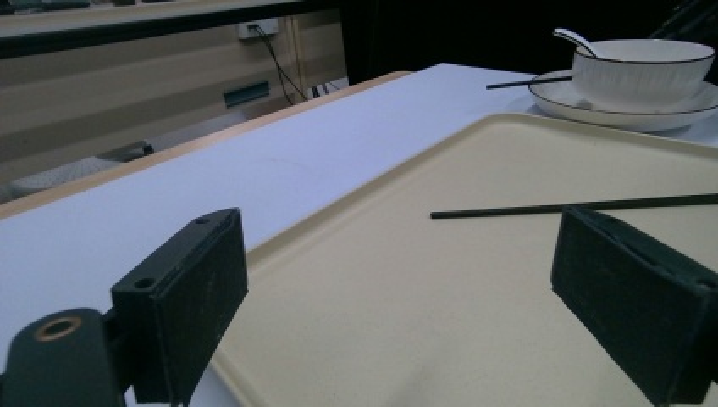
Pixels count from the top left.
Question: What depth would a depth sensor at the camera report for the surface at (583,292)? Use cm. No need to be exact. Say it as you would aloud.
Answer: nine centimetres

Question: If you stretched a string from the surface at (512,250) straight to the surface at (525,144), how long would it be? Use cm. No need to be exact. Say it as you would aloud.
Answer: seventeen centimetres

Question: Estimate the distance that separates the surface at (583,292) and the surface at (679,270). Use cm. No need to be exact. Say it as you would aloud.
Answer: two centimetres

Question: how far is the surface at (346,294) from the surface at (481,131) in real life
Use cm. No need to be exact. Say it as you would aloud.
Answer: twenty-six centimetres

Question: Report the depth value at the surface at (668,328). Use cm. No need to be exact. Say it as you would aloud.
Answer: six centimetres

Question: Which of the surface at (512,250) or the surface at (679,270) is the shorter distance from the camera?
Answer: the surface at (679,270)

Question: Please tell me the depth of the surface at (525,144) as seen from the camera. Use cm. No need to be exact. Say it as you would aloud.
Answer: thirty-five centimetres

